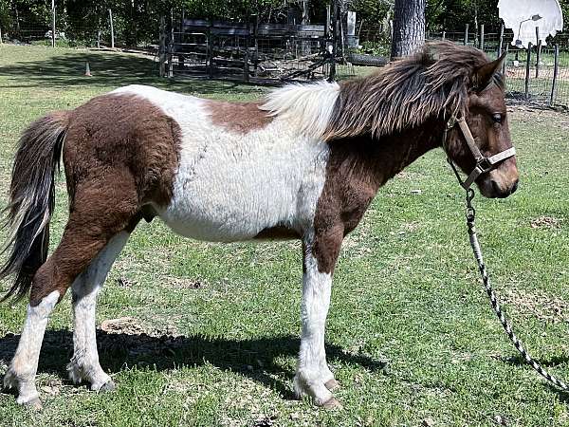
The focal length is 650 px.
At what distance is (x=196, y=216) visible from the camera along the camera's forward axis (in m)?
3.68

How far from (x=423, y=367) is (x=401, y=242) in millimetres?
2562

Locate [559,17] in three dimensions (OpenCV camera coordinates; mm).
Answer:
(9028, -6418, 21344)

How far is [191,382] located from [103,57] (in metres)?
28.9

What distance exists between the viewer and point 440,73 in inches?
144

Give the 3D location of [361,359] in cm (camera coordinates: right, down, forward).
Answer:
(52, 99, 442)

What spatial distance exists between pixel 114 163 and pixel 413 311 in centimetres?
275

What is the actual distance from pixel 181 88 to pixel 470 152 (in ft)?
55.3

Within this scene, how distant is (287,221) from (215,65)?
20.3 m

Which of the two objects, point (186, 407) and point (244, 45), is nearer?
point (186, 407)

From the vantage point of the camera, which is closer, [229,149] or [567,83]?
[229,149]

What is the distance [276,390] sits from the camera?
3.94 meters

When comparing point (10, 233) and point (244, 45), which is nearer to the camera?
point (10, 233)

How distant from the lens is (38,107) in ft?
48.5

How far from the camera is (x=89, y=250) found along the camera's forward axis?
357 cm

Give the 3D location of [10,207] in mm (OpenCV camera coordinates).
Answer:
(-1584, -36, 3770)

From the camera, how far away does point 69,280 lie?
3.58m

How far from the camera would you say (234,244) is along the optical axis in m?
6.64

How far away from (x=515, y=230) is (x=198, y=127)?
468 cm

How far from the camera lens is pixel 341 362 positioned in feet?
14.2

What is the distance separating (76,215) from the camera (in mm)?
3551

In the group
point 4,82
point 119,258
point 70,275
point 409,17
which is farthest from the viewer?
point 4,82

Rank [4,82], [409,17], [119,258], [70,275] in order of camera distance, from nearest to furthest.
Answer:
1. [70,275]
2. [119,258]
3. [409,17]
4. [4,82]
